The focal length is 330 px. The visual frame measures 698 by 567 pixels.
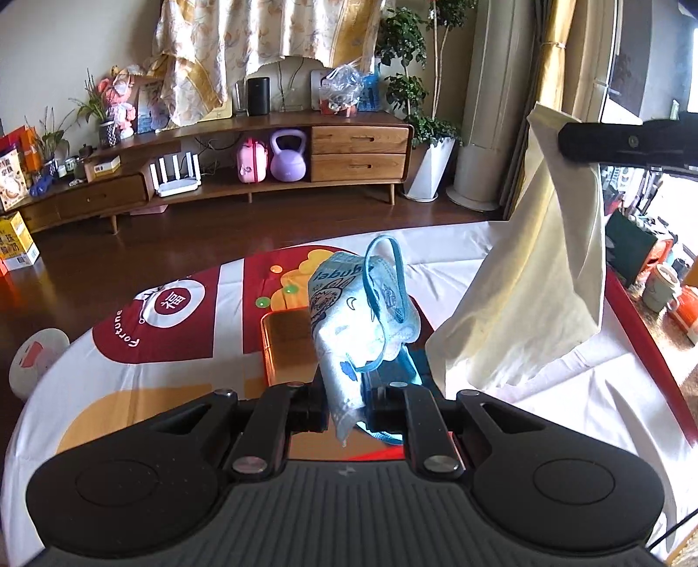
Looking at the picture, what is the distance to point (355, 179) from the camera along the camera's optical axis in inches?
63.48

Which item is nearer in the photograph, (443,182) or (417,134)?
(417,134)

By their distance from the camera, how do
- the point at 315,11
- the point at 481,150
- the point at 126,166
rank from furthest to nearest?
1. the point at 481,150
2. the point at 126,166
3. the point at 315,11

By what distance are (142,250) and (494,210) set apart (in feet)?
6.364

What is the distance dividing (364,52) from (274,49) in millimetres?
450

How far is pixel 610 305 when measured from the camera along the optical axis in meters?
0.447

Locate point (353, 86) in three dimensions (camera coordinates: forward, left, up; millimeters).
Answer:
(1389, -42, 1007)

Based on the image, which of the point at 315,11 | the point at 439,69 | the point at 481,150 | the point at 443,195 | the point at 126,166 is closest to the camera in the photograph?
the point at 315,11

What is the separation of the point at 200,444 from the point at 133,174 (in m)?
1.657

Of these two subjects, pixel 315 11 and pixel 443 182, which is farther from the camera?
pixel 443 182

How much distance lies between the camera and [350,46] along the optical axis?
52.43 inches

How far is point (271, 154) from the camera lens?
149.2cm

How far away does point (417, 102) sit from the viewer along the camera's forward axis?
1524 millimetres

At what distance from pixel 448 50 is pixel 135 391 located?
1.939 m

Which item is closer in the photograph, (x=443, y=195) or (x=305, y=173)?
(x=305, y=173)

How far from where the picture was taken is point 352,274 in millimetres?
145

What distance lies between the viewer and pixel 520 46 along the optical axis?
3.792ft

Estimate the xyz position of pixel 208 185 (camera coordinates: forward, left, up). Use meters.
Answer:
(1.534, 0.711, 0.546)

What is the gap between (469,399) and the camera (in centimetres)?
8.8

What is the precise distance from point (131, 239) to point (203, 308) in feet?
4.460

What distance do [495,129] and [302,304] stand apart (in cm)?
163.2

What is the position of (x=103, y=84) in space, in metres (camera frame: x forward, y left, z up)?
(1.098, 1.277, 1.091)

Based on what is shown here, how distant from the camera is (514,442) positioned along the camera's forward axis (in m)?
0.061
